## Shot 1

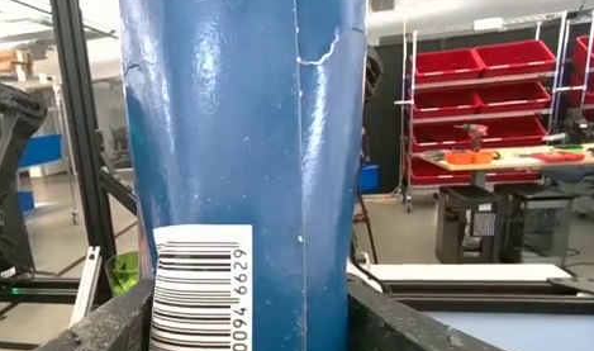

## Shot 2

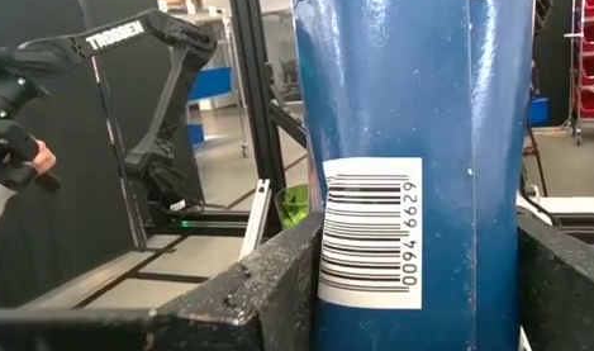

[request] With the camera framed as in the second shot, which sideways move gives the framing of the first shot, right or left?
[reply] Right
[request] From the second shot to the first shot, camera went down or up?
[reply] Up
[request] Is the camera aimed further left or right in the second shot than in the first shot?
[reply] Left
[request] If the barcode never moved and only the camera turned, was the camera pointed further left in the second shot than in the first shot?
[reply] Yes
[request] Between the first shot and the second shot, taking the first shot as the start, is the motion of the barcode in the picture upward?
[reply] Yes
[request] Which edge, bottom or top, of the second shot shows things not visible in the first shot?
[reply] Bottom
